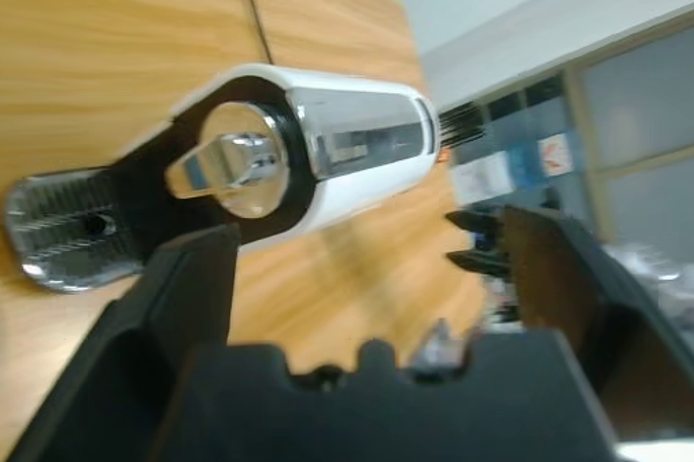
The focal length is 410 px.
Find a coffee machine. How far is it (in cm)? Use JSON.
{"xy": [276, 151], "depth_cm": 21.8}
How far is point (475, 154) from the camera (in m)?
2.19
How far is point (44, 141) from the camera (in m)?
0.30
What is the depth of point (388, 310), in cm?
66.6
